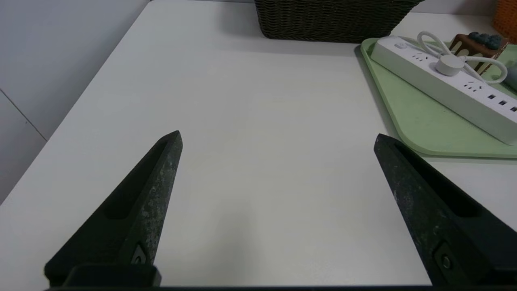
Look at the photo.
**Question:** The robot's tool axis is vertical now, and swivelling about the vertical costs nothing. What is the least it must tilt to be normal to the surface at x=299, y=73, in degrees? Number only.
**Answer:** 0

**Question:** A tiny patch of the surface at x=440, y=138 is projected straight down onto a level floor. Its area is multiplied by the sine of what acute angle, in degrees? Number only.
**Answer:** 90

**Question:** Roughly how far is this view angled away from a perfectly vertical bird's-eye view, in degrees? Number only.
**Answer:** 40

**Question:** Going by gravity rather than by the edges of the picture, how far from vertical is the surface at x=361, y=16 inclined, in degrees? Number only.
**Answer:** 16

